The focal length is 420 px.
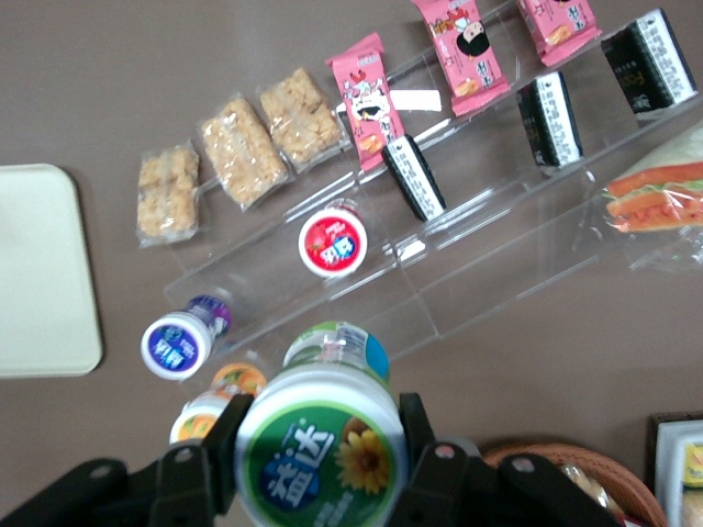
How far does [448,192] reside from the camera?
1.619 ft

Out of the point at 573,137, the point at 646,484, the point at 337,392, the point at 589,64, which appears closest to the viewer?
the point at 337,392

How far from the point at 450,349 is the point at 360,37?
382 millimetres

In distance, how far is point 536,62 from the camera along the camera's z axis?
1.516ft

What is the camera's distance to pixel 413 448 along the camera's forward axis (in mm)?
113

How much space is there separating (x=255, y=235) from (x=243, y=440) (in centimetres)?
40.7

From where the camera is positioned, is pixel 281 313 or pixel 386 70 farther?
pixel 281 313

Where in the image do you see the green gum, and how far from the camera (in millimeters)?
(321,443), 125 millimeters

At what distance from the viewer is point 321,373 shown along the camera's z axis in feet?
0.43

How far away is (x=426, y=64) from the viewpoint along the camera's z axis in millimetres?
470

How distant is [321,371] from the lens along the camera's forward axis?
0.13 metres

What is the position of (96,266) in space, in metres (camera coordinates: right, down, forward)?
(-0.328, 0.003, 0.530)

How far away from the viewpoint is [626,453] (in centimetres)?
54.3

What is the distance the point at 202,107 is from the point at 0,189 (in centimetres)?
27.5

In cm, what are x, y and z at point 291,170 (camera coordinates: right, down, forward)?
(-7.5, -10.8, 49.1)

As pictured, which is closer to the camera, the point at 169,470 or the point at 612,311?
the point at 169,470

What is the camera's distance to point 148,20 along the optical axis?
0.48m

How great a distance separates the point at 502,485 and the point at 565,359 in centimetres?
48.7
